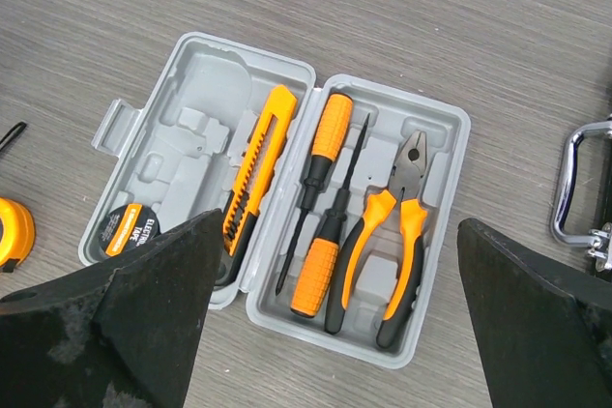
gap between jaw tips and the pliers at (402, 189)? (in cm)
My estimate: 17.5 cm.

